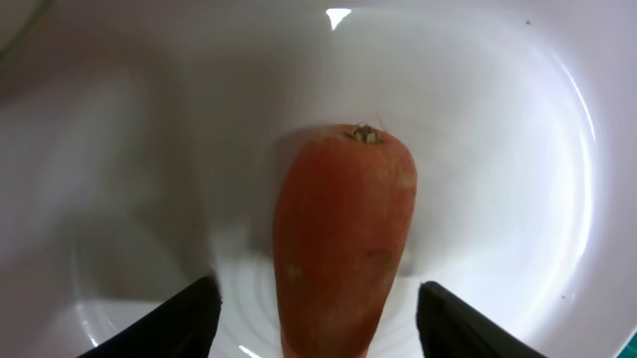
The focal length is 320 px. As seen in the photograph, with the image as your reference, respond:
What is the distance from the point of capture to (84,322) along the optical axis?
0.08 meters

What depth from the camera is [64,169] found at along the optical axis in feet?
0.23

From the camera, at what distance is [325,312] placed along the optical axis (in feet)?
0.27

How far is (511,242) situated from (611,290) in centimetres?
4.0

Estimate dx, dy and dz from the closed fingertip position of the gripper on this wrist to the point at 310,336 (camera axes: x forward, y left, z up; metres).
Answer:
(-0.011, 0.002, -0.007)

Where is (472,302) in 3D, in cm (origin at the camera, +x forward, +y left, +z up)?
(11.4, -5.4, -4.4)

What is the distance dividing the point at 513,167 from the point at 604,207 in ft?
0.11

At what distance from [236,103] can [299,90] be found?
0.049 ft

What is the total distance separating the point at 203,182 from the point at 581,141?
0.10 metres

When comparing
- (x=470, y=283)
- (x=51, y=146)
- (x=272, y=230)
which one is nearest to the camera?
(x=51, y=146)

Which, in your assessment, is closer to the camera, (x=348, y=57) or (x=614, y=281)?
(x=348, y=57)

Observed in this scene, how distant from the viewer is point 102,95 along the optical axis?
68mm

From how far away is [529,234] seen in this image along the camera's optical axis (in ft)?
0.35

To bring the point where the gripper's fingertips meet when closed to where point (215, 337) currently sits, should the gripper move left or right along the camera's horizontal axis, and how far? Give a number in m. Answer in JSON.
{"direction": "left", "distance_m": 0.032}

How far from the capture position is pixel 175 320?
2.69 inches

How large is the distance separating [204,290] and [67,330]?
0.118 ft

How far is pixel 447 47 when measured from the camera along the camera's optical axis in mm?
76

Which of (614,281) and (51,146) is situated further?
(614,281)

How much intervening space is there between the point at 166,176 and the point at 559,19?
9.8 centimetres

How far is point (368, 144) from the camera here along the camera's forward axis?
0.07 metres

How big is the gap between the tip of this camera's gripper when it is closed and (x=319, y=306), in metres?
0.01

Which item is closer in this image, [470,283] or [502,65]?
[502,65]

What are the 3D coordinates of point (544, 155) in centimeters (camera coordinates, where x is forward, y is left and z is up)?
(9.4, -6.6, 0.7)

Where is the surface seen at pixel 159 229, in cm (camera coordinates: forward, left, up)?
(8.4, 4.2, -1.3)

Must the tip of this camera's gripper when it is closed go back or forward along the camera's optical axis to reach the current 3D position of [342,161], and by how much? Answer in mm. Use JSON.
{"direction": "back", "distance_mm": 22}

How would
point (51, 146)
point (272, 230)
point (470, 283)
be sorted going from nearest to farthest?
point (51, 146)
point (272, 230)
point (470, 283)

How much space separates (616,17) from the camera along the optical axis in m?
0.07
